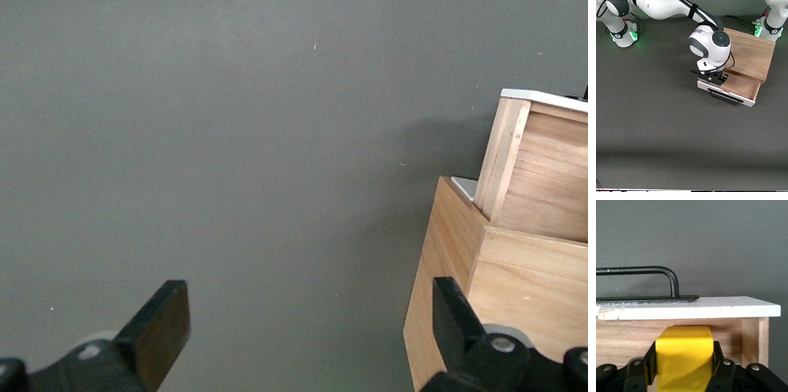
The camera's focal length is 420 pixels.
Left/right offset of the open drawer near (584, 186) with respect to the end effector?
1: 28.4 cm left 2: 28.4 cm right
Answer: 2
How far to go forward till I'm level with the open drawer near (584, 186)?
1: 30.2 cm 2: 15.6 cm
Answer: 1
